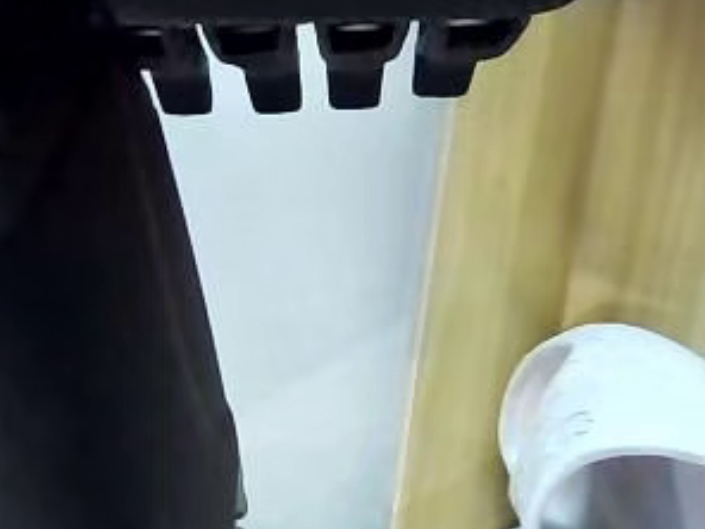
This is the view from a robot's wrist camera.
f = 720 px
Tell which is farther away: the point at (425, 5) or the point at (632, 156).
=> the point at (632, 156)
Compute the depth of the point at (606, 148) in camera coordinates. Report lengths in cm.
=> 32.1 centimeters
So how far away from us is the point at (537, 175) in this picture in cm?
=> 32.5 centimeters
How far does the point at (177, 256) lie from the point of view of this shot in cm?
=> 6.9 centimeters
If I'm looking through this camera, how far away is the point at (129, 246) in cm?
=> 6.0 centimeters
How far away from the viewer does the point at (632, 232) sit in cm?
=> 30.6 centimeters
